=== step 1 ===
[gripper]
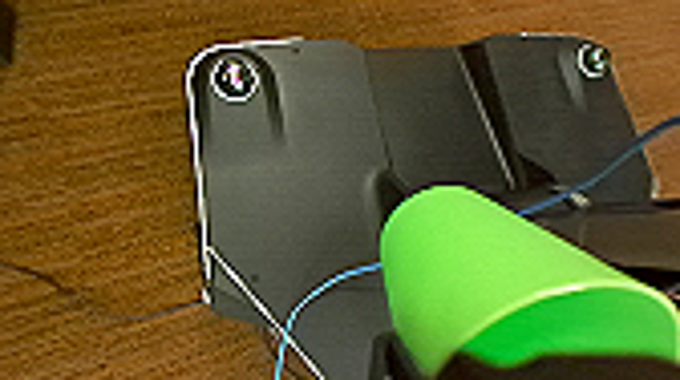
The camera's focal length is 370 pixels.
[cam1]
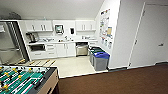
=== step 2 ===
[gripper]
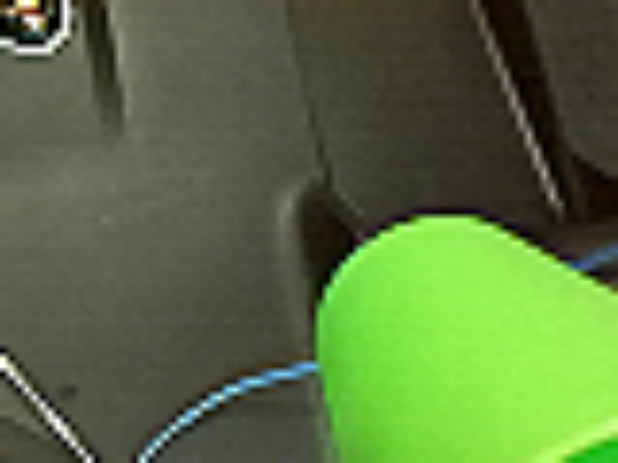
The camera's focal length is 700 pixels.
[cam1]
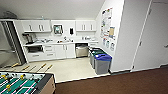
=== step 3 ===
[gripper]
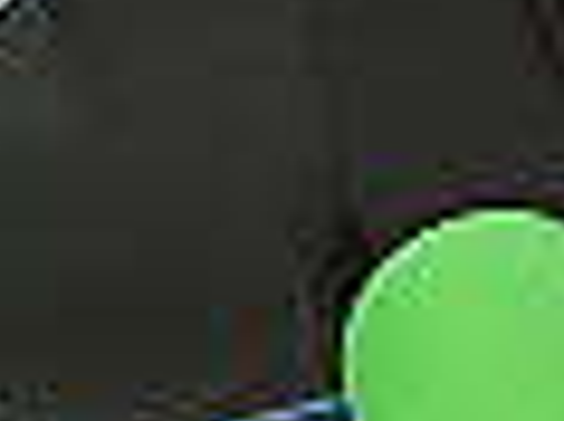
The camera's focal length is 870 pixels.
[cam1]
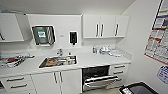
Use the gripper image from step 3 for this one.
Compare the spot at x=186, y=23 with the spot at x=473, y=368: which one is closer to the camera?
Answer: The spot at x=473, y=368
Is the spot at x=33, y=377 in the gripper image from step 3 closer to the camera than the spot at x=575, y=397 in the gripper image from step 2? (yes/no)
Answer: No
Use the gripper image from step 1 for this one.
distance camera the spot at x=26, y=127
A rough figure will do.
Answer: 25 in
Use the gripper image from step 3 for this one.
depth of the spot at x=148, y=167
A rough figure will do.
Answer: 17 in
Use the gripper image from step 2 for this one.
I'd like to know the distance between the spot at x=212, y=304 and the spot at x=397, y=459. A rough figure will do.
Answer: 12 in
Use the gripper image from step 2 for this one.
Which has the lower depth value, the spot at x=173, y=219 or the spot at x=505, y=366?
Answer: The spot at x=505, y=366
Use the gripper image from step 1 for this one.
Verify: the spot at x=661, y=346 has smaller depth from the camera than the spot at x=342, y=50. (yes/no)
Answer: Yes
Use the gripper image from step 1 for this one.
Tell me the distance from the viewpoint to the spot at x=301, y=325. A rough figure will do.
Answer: 15 in
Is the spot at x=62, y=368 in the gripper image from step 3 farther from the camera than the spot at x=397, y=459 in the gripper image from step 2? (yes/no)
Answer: Yes
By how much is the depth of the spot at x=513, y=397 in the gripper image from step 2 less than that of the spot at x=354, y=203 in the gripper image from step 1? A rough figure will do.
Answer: 13 in
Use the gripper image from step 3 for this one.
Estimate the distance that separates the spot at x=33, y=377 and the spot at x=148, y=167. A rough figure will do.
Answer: 5 in
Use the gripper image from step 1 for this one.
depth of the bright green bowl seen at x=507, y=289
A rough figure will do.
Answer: 4 in
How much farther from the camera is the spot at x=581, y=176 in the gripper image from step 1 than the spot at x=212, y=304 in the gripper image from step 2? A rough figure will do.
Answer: 4 in
